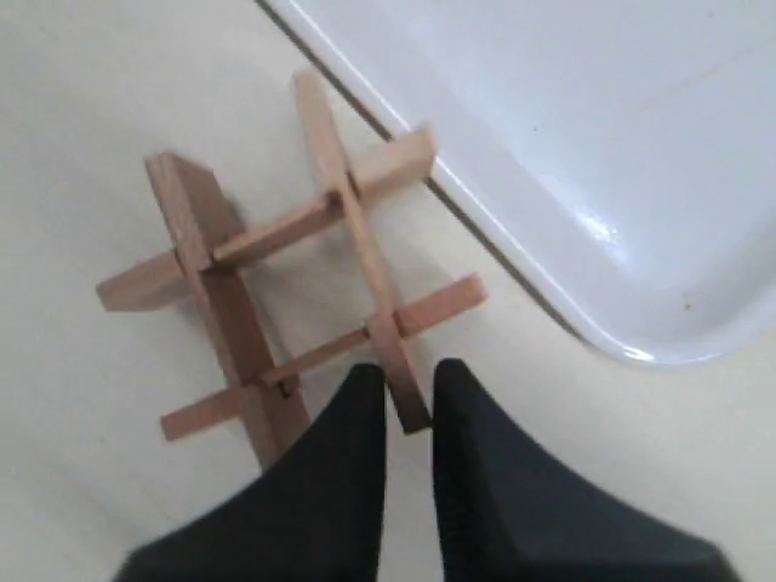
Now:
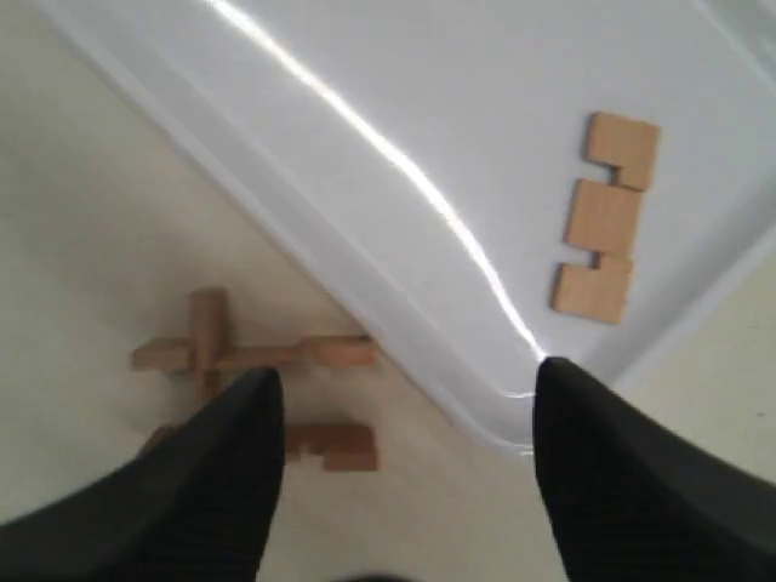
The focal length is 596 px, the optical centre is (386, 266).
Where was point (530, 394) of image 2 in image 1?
[731, 261]
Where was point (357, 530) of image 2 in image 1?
hidden
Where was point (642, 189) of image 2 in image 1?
out of view
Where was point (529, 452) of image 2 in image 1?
[734, 339]
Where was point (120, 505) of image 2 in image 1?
on the gripper
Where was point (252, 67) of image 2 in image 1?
out of view
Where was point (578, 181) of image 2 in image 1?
out of view
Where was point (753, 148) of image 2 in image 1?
out of view
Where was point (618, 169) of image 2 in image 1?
out of view
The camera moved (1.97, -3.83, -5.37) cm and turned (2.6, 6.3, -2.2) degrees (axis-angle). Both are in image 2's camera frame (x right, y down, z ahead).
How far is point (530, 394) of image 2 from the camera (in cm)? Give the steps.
In image 1: (731, 261)
Lens distortion: small
With the camera's turn undone = (731, 261) rotated by (-2.6, -6.3, 2.2) degrees = (648, 299)
Disparity in x = 648 − 530 = 118 px
Pixels from centre = 648 − 386 = 262 px
Depth = (focal length × move right − pixels from centre × move ahead) / disparity = (596 × 1.97 − 262 × (-5.37)) / 118 = (1174.12 − (-1406.94)) / 118 = 2581.06 / 118 = 21.9 cm
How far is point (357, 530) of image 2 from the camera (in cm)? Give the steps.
In image 1: hidden, so can't triangulate
Estimated depth ≈ 21.7 cm
